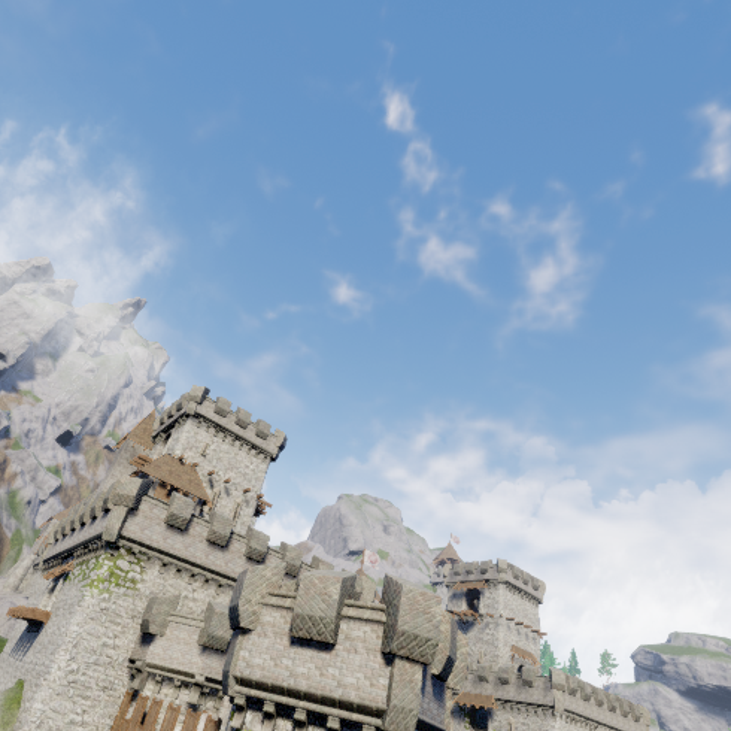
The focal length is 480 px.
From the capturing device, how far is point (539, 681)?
5218 centimetres

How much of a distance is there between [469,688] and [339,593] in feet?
187

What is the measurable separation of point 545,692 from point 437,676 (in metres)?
48.9

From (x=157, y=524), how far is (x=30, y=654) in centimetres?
1138

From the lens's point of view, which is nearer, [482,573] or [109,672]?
[109,672]

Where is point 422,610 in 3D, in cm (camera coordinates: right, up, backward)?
(158, -708, -1305)

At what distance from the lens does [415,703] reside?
39.1 ft

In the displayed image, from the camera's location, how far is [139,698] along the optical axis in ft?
71.2

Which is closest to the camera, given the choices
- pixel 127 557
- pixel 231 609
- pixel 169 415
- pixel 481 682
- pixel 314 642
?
pixel 314 642

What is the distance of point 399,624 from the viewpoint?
12521 mm

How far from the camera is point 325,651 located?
13.0 m

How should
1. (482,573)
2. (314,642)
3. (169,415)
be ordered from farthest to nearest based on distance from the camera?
1. (482,573)
2. (169,415)
3. (314,642)

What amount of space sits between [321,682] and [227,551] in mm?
19716

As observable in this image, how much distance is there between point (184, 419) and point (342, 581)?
36.6 m

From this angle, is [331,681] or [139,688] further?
[139,688]

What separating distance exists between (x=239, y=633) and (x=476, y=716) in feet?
188

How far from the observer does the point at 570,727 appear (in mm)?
49918

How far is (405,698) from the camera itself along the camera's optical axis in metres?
11.9

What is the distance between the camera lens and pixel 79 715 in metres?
21.7

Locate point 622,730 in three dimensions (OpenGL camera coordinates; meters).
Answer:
(30.57, -44.18, -55.62)

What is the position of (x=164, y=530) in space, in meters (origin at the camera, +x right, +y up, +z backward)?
(-12.60, -10.53, -27.95)

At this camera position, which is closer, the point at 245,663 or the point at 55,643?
the point at 245,663

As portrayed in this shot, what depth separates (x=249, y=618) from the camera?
1404cm
